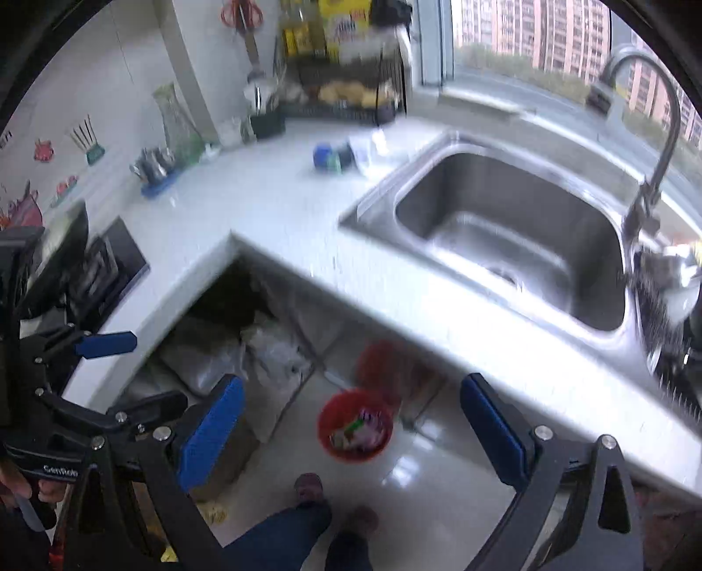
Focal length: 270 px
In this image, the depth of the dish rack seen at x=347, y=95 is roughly 50 cm.
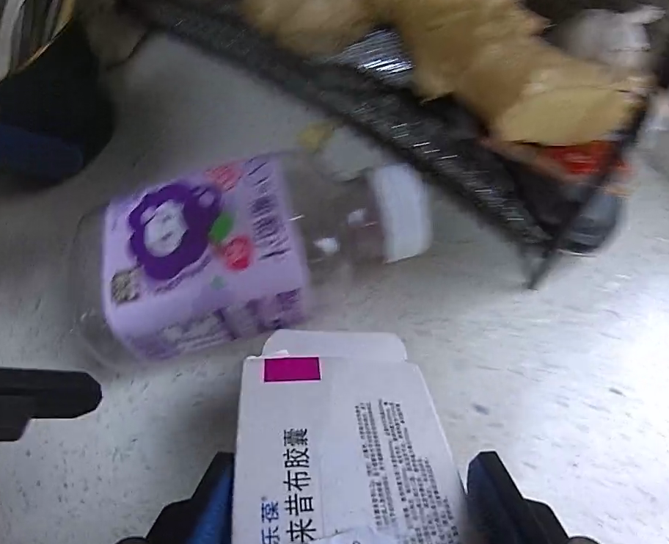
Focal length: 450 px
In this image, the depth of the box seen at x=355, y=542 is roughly 9 cm.
